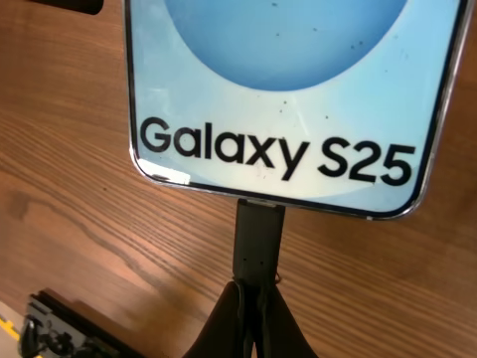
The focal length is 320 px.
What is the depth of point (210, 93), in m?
0.065
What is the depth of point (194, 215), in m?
0.379
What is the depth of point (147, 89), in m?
0.068
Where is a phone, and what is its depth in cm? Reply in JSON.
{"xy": [289, 89], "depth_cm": 6.1}
